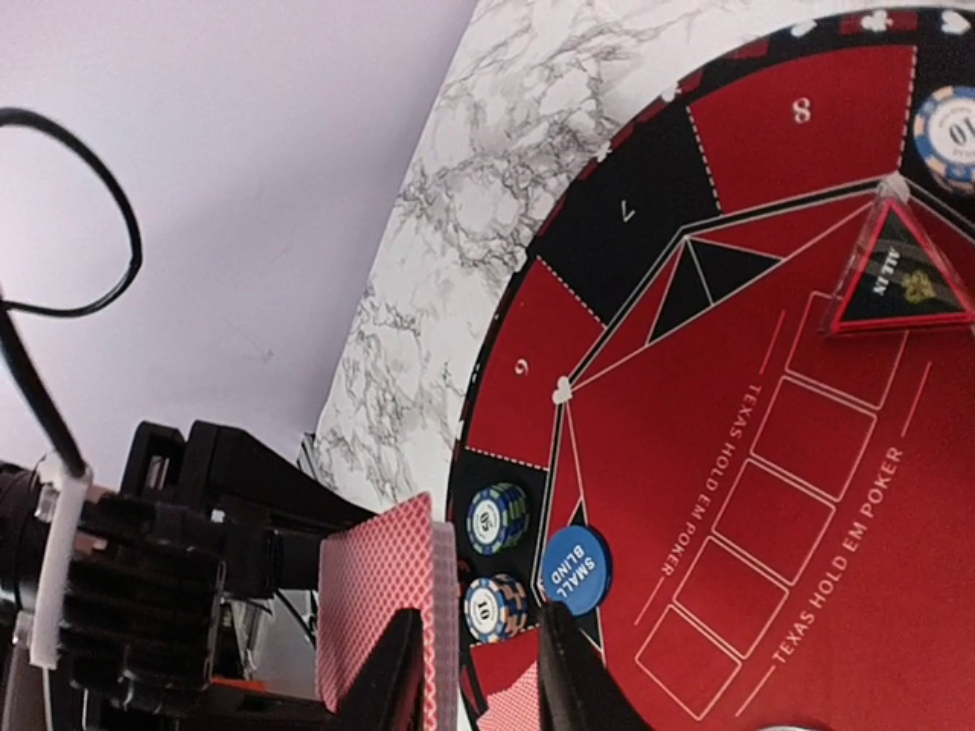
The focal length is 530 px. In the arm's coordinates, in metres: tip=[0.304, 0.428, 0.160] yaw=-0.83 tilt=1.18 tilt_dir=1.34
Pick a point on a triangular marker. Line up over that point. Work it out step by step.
Triangular marker: pixel (899, 285)
Going straight down, the gripper lands at: (480, 627)
Gap right in the image ≈ 0.076 m
Gap up in the image ≈ 0.094 m
Image right, in the arm's axes = (cos(yaw), sin(yaw)) = (cos(-0.83), sin(-0.83)) = (0.675, -0.738)
Image up, in the arm's axes = (-sin(yaw), cos(yaw)) = (0.738, 0.675)
Move = gap right × image right + gap up × image up = 0.076 × (0.675, -0.738) + 0.094 × (0.738, 0.675) = (0.121, 0.007) m
New position = tip + move = (0.304, 0.428) + (0.121, 0.007) = (0.425, 0.435) m
Length of the move = √(0.121² + 0.007²) = 0.121 m
Lined up to begin with (within 0.02 m)? 0.121 ≥ 0.02, so no
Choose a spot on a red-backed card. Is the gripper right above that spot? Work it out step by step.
Red-backed card: pixel (390, 564)
Going straight down, the gripper lands at: (480, 627)
Gap right in the image ≈ -0.035 m
Gap up in the image ≈ 0.013 m
Image right, in the arm's axes = (cos(yaw), sin(yaw)) = (cos(-0.83), sin(-0.83)) = (0.675, -0.738)
Image up, in the arm's axes = (-sin(yaw), cos(yaw)) = (0.738, 0.675)
Move = gap right × image right + gap up × image up = -0.035 × (0.675, -0.738) + 0.013 × (0.738, 0.675) = (-0.014, 0.035) m
New position = tip + move = (0.304, 0.428) + (-0.014, 0.035) = (0.290, 0.463) m
Length of the move = √((-0.014)² + 0.035²) = 0.038 m
Lined up (within 0.02 m)? 0.038 ≥ 0.02, so no
